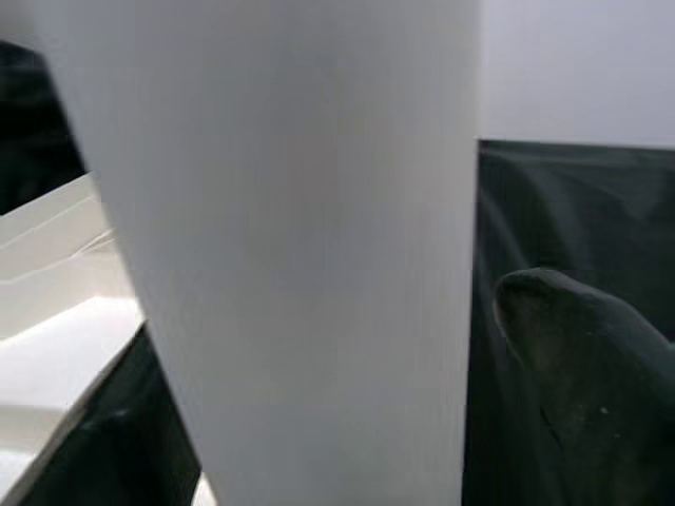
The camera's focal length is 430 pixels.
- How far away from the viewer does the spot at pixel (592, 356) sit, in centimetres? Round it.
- about 7 centimetres
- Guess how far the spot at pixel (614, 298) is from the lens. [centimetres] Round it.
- about 7 centimetres
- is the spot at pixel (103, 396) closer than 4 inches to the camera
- yes
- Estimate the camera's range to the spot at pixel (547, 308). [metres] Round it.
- about 0.08 metres
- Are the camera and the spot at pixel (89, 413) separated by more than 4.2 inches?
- no
